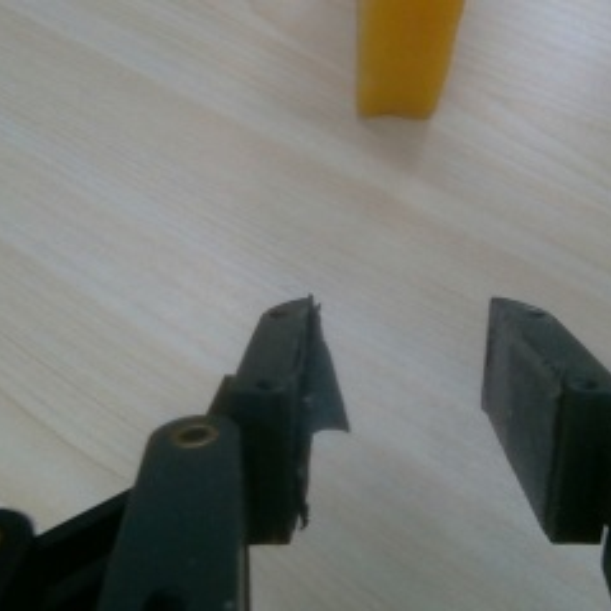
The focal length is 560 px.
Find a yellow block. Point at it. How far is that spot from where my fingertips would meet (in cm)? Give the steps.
Where the fingertips would meet: at (394, 337), depth ~ 11.2 cm
Yellow block: at (406, 26), depth ~ 16.1 cm
Forward = object depth - fingertip depth = 16.1 - 11.2 = 4.9 cm
Right of the fingertips ~ 0.7 cm
Down from the fingertips ~ -8.8 cm
Total distance = sqrt(forward**2 + right**2 + down**2) = sqrt(4.9**2 + 0.7**2 + (-8.8)**2) = 10.1 cm
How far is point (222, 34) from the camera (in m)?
0.22
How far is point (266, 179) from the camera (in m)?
0.19
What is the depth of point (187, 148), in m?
0.19
